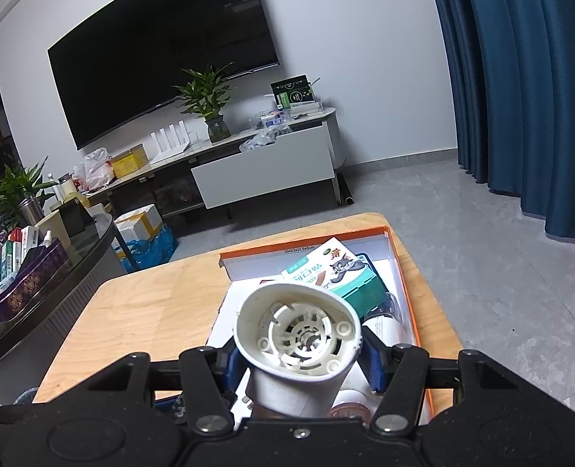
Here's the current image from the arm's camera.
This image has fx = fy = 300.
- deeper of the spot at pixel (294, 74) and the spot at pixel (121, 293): the spot at pixel (294, 74)
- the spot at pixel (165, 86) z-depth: 1.47 metres
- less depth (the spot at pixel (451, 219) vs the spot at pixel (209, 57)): the spot at pixel (451, 219)
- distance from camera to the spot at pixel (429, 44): 1.28 metres
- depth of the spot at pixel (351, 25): 1.30 metres
